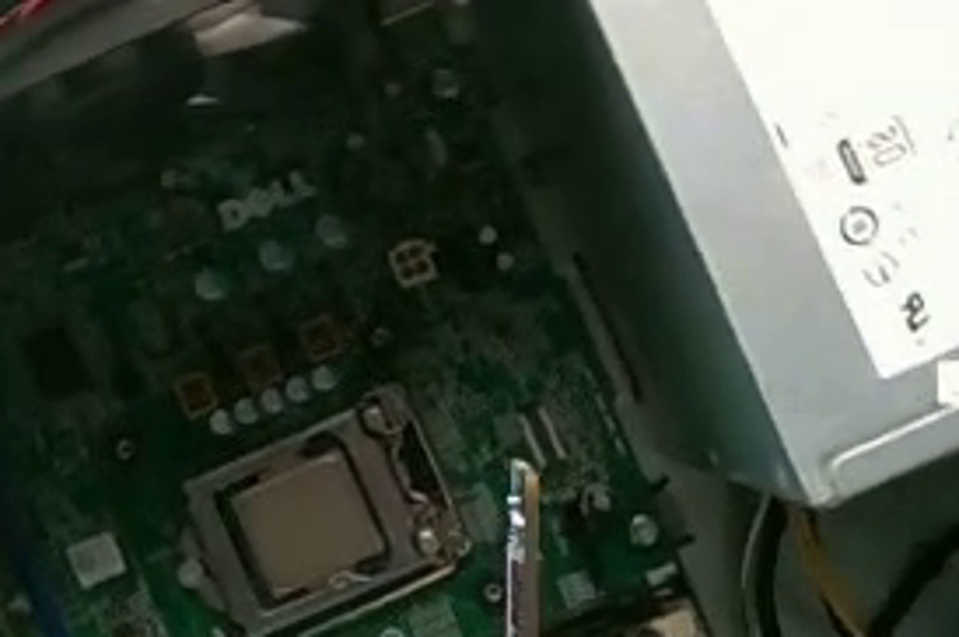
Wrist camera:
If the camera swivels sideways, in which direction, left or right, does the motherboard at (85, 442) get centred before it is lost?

left

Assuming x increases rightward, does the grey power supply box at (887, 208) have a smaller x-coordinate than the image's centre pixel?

no

